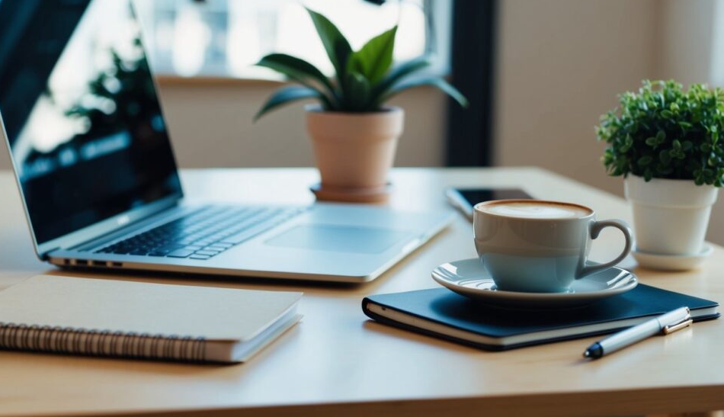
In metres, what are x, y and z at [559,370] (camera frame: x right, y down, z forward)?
(0.14, 0.11, 0.61)

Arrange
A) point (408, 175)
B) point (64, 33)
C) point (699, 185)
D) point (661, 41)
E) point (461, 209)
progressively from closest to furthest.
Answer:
point (699, 185) → point (64, 33) → point (461, 209) → point (408, 175) → point (661, 41)

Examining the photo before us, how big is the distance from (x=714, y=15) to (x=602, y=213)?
128 centimetres

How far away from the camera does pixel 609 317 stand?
689 mm

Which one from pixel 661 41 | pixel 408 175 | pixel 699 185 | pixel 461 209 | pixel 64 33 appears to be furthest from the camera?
pixel 661 41

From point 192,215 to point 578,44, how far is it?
1.85 meters

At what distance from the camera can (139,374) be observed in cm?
60

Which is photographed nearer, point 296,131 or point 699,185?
point 699,185

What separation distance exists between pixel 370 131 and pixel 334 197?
0.11 meters

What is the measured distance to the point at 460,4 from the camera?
8.68ft

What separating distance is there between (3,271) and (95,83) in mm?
288

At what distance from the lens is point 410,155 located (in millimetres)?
2804

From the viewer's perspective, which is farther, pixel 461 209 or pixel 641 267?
pixel 461 209

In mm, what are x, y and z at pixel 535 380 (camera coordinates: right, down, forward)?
(117, 116, 588)

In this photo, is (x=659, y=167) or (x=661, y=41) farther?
(x=661, y=41)

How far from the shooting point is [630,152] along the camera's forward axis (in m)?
0.90

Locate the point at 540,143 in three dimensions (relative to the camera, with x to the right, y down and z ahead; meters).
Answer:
(0.56, -0.20, 2.70)

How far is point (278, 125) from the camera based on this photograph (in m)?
2.74

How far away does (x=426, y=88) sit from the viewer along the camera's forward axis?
8.99 ft

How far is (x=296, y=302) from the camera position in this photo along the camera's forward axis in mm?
700

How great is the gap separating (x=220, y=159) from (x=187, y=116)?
17cm

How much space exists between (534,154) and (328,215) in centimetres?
169

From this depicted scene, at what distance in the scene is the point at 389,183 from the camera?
1381 mm
